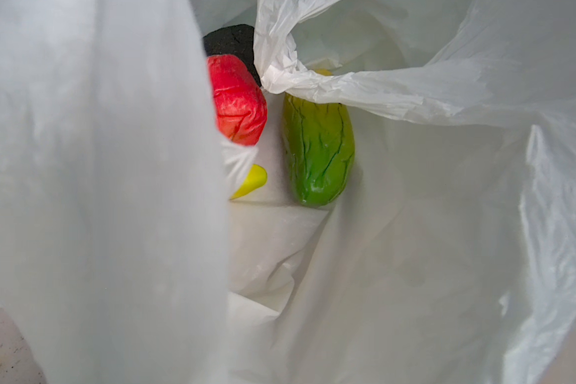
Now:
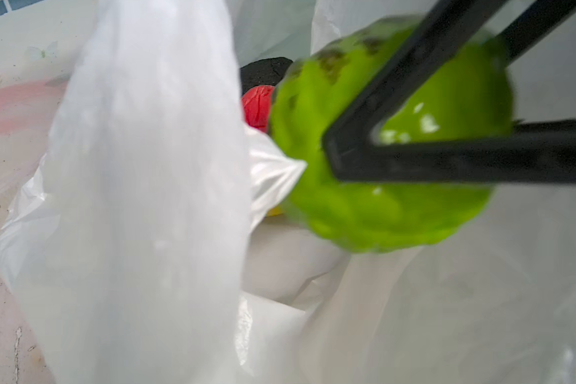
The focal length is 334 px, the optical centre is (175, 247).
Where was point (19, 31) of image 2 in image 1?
out of view
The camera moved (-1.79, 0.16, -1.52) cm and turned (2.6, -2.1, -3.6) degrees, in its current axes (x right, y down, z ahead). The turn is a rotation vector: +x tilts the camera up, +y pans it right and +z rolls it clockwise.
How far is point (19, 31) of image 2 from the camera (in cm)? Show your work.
In image 1: out of view, so can't triangulate
Estimated depth ≈ 45.2 cm
